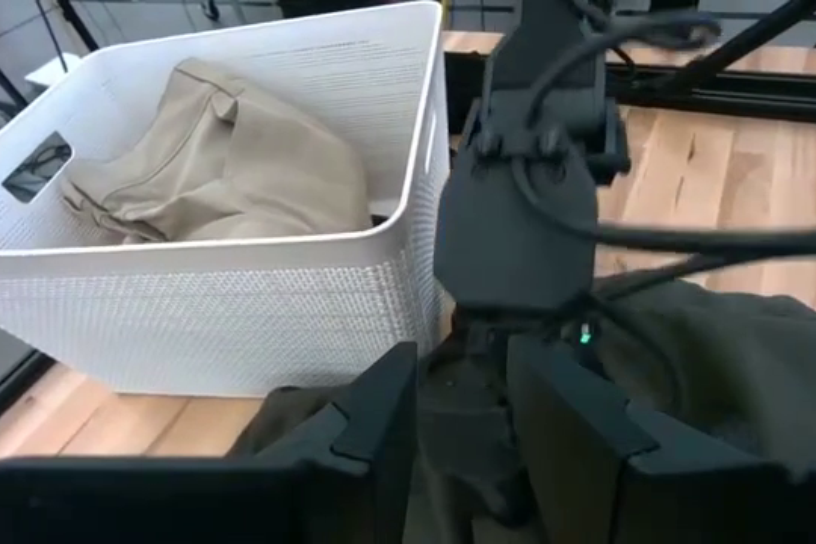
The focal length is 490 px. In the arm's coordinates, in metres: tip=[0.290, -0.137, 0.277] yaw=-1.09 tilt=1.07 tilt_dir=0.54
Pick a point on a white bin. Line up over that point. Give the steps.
White bin: at (228, 287)
Spot straight below the gripper: below the picture
Gap right in the picture: about -0.136 m
Gap up in the picture: about 0.133 m
Picture right, in the arm's axes = (cos(yaw), sin(yaw)) = (cos(-1.09), sin(-1.09)) = (0.462, -0.887)
Picture up, in the arm's axes = (-sin(yaw), cos(yaw)) = (0.887, 0.462)
Move = gap right * picture right + gap up * picture up = -0.136 * (0.462, -0.887) + 0.133 * (0.887, 0.462) = (0.055, 0.182) m
Target = tip + move = (0.290, -0.137) + (0.055, 0.182) = (0.345, 0.045) m
Distance to move = sqrt(0.055^2 + 0.182^2) = 0.190 m
Lined up before the move (within 0.02 m)? 0.190 >= 0.02, so no
